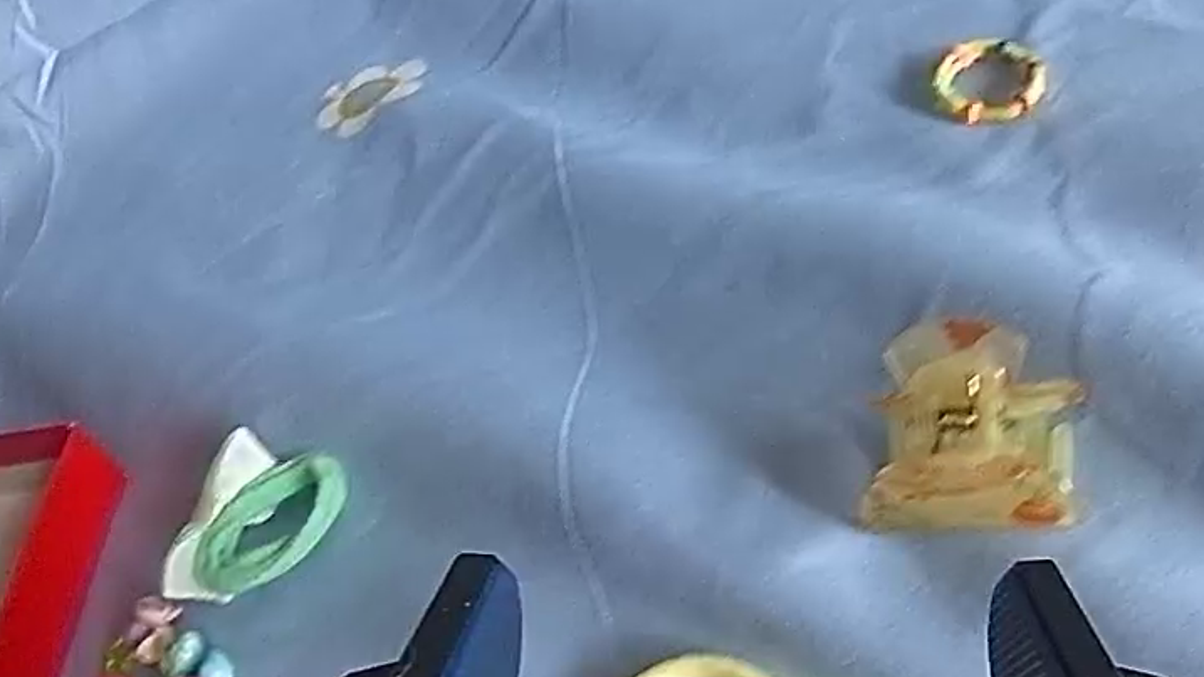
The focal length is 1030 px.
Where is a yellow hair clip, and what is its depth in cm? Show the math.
Location: (969, 435)
Edges: (967, 530), (976, 319)
Apparent size = √((976 - 967)² + (530 - 319)²) = 211 px
Actual size ≈ 3.7 cm
Distance = focal length × actual size / apparent size = 1030 × 3.7 / 211 = 18.1 cm
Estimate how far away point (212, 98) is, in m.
0.386
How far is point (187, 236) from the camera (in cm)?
33.2
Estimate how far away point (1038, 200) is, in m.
0.224
